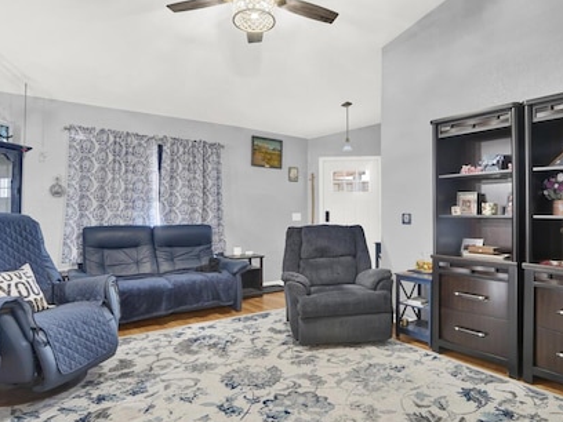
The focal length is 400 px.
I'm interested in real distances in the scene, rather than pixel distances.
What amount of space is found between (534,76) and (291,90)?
2.68 metres

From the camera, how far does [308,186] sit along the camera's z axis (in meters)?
6.61

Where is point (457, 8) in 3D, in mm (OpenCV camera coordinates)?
(1587, -1819, 3427)

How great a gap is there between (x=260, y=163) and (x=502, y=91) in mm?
3706

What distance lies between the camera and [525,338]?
2.59 meters

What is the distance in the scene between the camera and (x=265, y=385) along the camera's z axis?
2.59m

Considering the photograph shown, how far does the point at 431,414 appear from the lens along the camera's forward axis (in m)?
2.17

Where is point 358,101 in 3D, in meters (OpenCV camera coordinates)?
(1.01, -1.44, 5.09)

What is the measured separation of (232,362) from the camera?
3.01 meters

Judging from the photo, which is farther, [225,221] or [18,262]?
[225,221]

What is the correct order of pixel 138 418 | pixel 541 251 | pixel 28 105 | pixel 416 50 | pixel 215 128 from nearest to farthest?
pixel 138 418 < pixel 541 251 < pixel 416 50 < pixel 28 105 < pixel 215 128

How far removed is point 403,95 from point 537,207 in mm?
1735

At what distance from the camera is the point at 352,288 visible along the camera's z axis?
3.44 metres

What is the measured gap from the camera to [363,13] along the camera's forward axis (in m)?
3.54

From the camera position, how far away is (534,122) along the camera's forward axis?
2581 mm

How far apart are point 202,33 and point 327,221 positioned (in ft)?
10.9

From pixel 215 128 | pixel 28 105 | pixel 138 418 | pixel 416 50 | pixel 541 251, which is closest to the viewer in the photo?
pixel 138 418

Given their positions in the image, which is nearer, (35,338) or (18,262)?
(35,338)

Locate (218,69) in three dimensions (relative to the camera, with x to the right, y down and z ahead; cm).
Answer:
(-67, -155, 435)

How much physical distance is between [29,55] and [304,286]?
10.9 feet

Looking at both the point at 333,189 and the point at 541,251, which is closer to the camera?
the point at 541,251

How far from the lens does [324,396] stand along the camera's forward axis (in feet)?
7.89

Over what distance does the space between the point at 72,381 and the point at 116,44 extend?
2.89 metres
